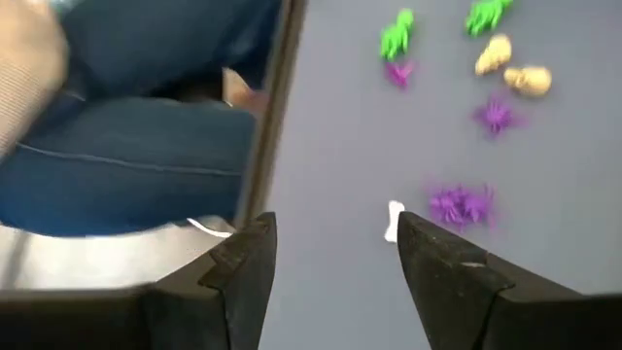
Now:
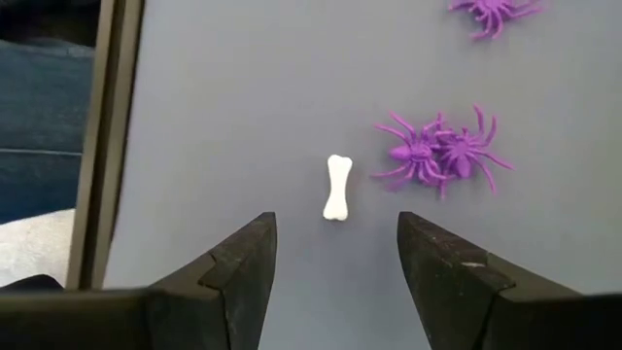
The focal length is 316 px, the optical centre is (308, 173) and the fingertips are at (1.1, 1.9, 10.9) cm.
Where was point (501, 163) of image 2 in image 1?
[500, 215]
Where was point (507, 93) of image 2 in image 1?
[505, 171]
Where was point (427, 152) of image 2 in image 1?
[450, 203]
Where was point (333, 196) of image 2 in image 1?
[391, 226]
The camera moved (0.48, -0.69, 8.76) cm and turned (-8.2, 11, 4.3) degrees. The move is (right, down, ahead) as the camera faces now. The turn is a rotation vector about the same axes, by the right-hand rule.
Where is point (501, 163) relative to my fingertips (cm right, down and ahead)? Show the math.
In image 1: (500, 215)
Lens distortion: small
Without the rotation = (500, 215) rotated by (8.2, -11, -4.3) degrees = (425, 157)
Disparity in x = 425 - 501 = -76 px
Pixels from centre = 425 - 308 = 117 px
Depth = (focal length × move right - pixels from centre × move ahead) / disparity = (316 × 0.48 - 117 × 8.76) / (-76) = (151.68 - 1024.92) / (-76) = -873.24 / (-76) = 11.5 cm
Right of the camera = (x - centre x) × depth / focal length = (501 - 308) × 11.5 / 316 = 7.0 cm
Down from the camera = (y - centre y) × depth / focal length = (163 - 173) × 11.5 / 316 = -0.4 cm
From the fingertips = (right, down, depth) - fingertips = (7.0, -0.4, 11.5) - (1.1, 1.9, 10.9) = (5.9, -2.3, 0.6) cm
Between the fingers? no
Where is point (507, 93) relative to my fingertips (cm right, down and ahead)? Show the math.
In image 1: (505, 171)
Lens distortion: small
Without the rotation = (505, 171) rotated by (8.2, -11, -4.3) degrees = (429, 116)
Disparity in x = 429 - 507 = -78 px
Pixels from centre = 429 - 308 = 121 px
Depth = (focal length × move right - pixels from centre × move ahead) / disparity = (316 × 0.48 - 121 × 8.76) / (-78) = (151.68 - 1059.96) / (-78) = -908.28 / (-78) = 11.6 cm
Right of the camera = (x - centre x) × depth / focal length = (507 - 308) × 11.6 / 316 = 7.3 cm
Down from the camera = (y - centre y) × depth / focal length = (93 - 173) × 11.6 / 316 = -2.9 cm
From the fingertips = (right, down, depth) - fingertips = (7.3, -2.9, 11.6) - (1.1, 1.9, 10.9) = (6.2, -4.8, 0.7) cm
Between the fingers? no
